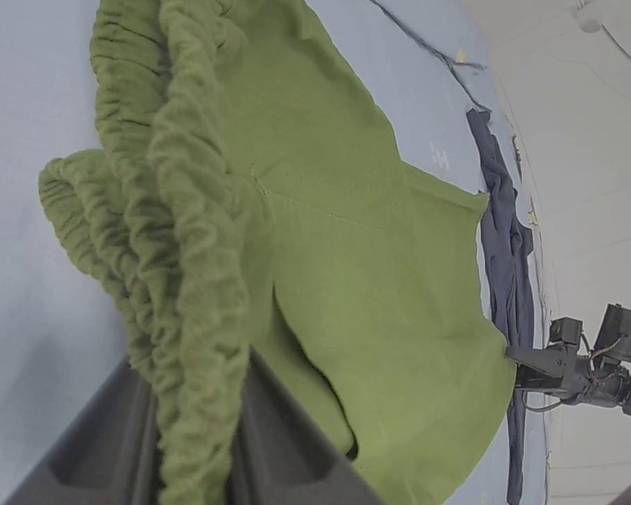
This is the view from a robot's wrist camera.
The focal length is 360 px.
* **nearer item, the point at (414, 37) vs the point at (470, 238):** point at (470, 238)
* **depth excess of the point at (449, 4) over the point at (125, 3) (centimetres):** 56.4
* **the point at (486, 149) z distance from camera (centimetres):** 67.7
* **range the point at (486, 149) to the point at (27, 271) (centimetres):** 74.8
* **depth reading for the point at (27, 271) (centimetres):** 10.0
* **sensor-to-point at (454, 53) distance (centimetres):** 66.3
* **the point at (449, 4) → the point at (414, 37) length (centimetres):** 16.4
